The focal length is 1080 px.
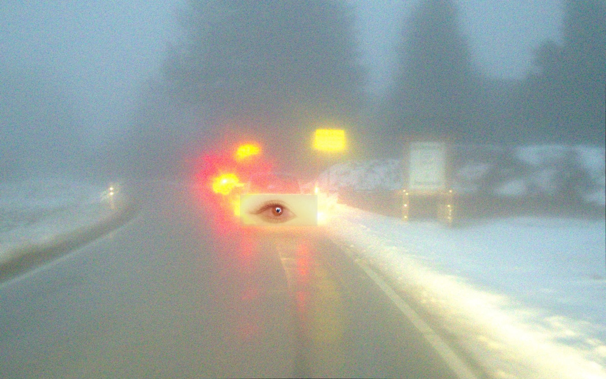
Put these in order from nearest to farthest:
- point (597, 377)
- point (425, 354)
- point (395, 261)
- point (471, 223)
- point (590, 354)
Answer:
point (597, 377), point (590, 354), point (425, 354), point (395, 261), point (471, 223)

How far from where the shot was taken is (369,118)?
1357 inches

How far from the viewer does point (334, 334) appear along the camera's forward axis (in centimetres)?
3443

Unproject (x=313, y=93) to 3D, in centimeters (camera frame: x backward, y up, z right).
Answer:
(-3444, 290, 40)

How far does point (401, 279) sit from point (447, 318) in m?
3.77

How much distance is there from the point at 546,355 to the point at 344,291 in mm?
26155

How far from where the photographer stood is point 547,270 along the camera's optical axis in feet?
56.1

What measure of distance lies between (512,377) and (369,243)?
43.9 ft

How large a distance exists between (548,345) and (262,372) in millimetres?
2316

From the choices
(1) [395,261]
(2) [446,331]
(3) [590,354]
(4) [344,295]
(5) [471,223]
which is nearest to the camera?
(3) [590,354]

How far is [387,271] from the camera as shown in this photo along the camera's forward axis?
639 inches

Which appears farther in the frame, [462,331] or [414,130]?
[414,130]

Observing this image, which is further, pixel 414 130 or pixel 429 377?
pixel 414 130

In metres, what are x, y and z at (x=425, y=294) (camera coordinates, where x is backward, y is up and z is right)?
(-13.26, -1.32, 1.52)

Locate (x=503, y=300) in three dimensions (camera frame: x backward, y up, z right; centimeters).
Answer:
(-1127, -119, 211)

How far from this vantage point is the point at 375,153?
34584 mm

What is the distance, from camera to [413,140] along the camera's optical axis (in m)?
28.3

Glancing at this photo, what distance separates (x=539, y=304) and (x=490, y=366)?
9.51ft

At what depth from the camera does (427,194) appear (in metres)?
28.3

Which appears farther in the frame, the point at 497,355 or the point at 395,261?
the point at 395,261

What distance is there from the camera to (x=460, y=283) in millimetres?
12964

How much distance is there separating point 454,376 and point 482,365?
475 millimetres

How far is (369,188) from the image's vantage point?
1359 inches
